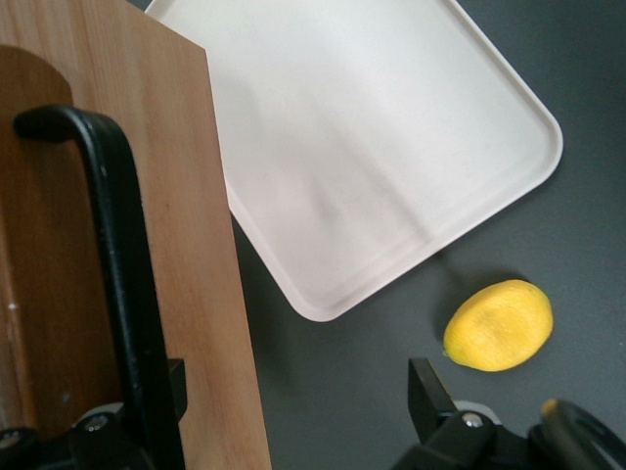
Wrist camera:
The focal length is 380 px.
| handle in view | yes |
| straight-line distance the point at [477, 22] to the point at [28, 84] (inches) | 12.1 |
